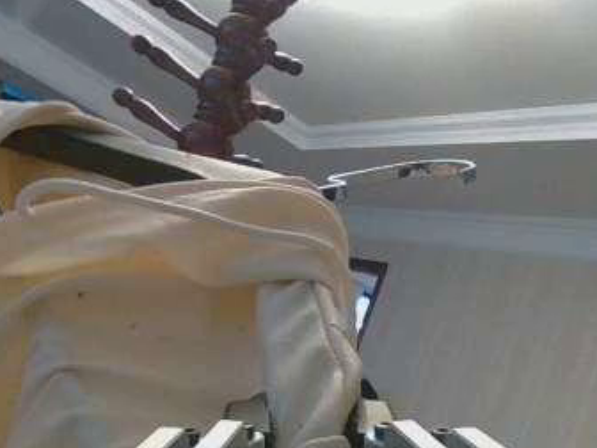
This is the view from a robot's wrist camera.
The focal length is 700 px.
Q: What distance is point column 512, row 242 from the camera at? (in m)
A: ~4.346 meters
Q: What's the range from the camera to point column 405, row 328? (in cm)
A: ~468.1 centimeters
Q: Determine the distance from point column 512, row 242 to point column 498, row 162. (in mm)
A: ~861 millimeters
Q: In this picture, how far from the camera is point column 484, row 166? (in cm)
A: ~366.7 centimeters
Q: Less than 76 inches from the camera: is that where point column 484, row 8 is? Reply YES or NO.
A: NO
